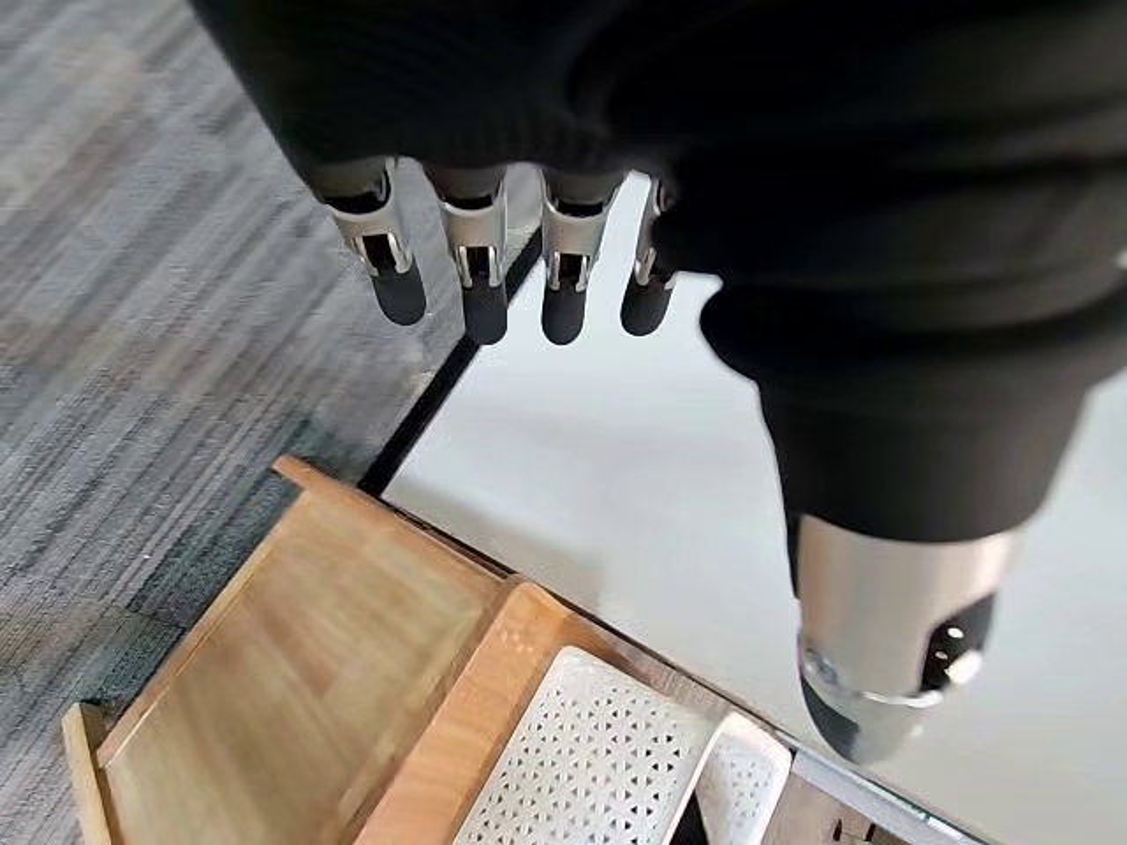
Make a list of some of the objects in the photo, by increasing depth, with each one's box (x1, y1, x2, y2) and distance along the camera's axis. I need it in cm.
- white perforated basket: [456, 648, 791, 845]; 38.7 cm
- wooden tray: [63, 458, 502, 845]; 44.7 cm

